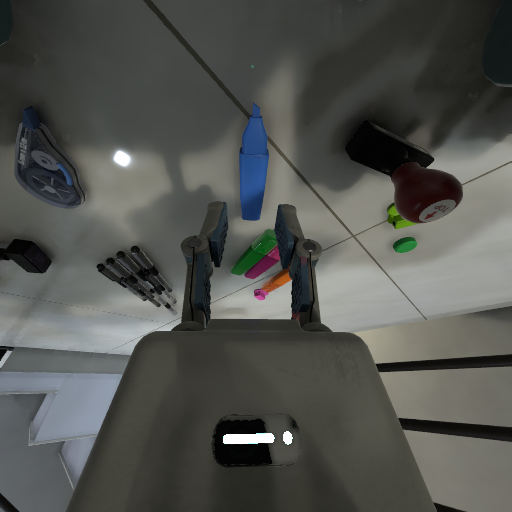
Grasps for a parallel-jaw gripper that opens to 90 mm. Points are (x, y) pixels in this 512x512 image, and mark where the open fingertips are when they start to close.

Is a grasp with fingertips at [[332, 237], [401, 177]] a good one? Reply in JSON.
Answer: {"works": false, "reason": "finger_hits_object"}

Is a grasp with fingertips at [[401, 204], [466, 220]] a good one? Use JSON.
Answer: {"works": false, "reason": "finger_hits_object"}

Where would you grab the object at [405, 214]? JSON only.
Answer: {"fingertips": [[384, 209], [452, 141]]}

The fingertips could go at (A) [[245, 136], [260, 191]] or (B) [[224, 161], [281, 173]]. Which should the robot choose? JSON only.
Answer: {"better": "B", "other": "too_narrow"}

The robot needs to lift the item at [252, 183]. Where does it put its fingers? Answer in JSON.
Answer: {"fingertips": [[227, 170], [277, 174]]}

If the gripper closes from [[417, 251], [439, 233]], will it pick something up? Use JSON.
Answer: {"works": false, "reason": "misses"}

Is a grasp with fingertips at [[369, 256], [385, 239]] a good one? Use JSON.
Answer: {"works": false, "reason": "misses"}

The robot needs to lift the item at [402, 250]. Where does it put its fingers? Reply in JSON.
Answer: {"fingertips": [[385, 250], [424, 234]]}

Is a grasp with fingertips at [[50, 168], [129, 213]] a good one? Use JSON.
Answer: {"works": false, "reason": "finger_hits_object"}

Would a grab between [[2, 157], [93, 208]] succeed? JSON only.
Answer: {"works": true}

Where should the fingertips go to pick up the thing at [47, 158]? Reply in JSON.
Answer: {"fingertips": [[0, 135], [100, 190]]}

